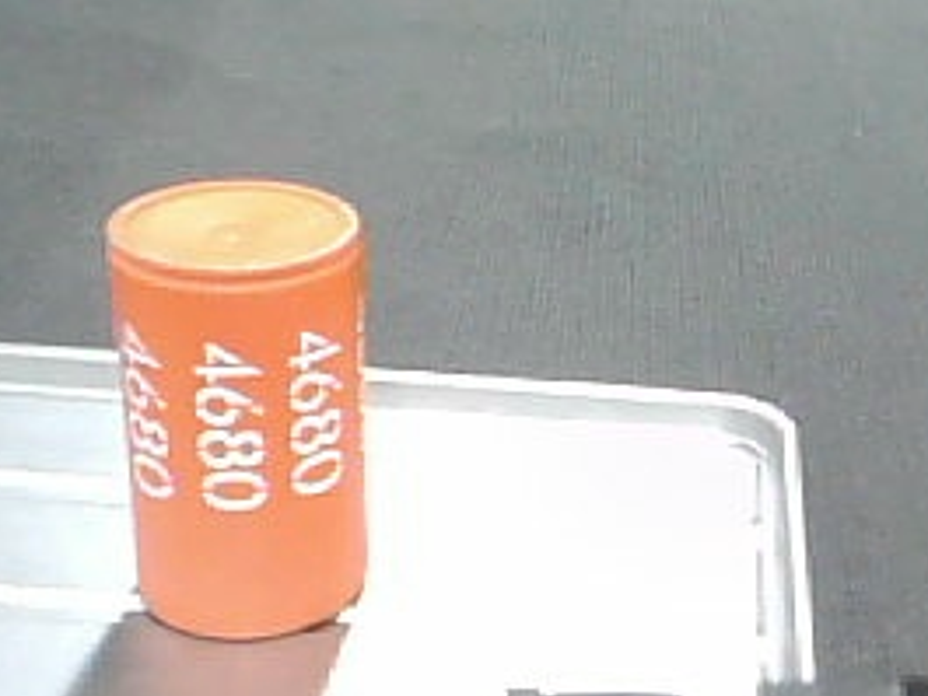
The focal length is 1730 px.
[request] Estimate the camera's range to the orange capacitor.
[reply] 32.2 centimeters
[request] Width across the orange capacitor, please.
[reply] 4.4 centimeters
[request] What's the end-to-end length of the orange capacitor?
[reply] 9.0 centimeters
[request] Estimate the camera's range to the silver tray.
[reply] 36.1 centimeters
